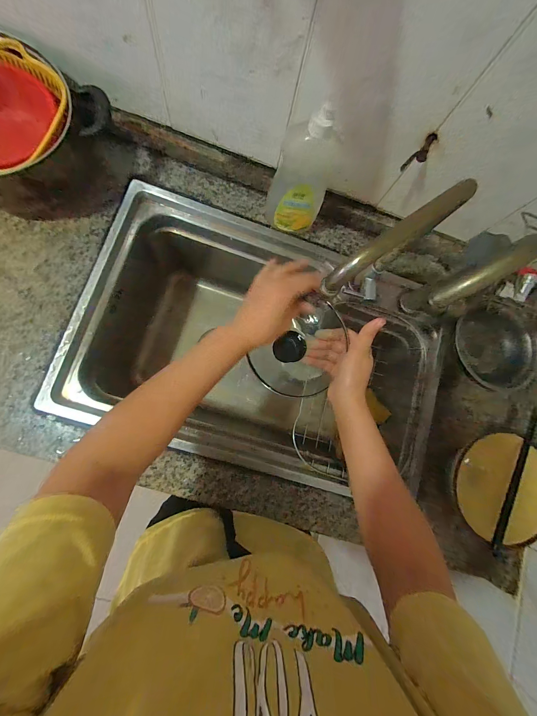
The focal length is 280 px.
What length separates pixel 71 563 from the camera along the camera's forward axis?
187 millimetres

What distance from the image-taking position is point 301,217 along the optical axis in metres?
0.512

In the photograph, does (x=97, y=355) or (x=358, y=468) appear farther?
(x=97, y=355)

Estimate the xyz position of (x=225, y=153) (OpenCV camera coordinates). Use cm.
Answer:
(-8.0, -38.0, 51.7)

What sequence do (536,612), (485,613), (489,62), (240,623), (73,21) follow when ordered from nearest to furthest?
1. (240,623)
2. (489,62)
3. (73,21)
4. (536,612)
5. (485,613)

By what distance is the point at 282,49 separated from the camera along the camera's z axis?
0.349m

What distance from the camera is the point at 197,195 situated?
1.802ft

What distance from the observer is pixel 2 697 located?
0.450ft

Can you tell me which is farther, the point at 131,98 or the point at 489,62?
the point at 131,98

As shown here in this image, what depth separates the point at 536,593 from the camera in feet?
1.486

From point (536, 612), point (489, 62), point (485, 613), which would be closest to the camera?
point (489, 62)

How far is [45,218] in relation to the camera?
49.6cm

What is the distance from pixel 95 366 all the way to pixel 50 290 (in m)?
0.149

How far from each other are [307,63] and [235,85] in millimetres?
111

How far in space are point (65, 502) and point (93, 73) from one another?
0.631 m

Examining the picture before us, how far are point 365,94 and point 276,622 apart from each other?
0.607 metres

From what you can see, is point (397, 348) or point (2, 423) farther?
point (397, 348)

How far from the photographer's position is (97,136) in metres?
0.457

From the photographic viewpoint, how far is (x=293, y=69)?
365 mm

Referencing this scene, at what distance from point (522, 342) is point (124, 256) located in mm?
825

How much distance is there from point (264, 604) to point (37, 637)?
178 millimetres

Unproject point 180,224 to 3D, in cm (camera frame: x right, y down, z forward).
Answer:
(-17.6, -26.7, 55.7)

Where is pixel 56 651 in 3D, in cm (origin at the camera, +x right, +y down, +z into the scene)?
(-12.4, 17.3, 16.4)
